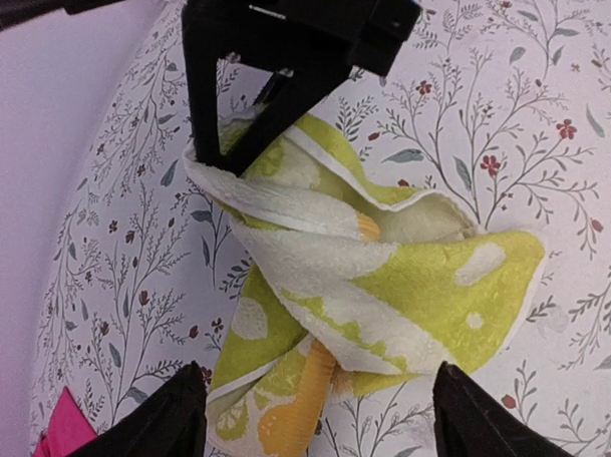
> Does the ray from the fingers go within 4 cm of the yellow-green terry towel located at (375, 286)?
yes
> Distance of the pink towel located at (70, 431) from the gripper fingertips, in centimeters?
Looks like 41.4 cm.
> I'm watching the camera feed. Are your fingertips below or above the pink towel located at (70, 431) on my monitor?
In the picture, the fingertips are above the pink towel located at (70, 431).
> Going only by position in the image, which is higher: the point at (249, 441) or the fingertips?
The fingertips are higher in the image.
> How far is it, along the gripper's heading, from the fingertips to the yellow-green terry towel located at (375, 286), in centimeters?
6.0 cm or so.
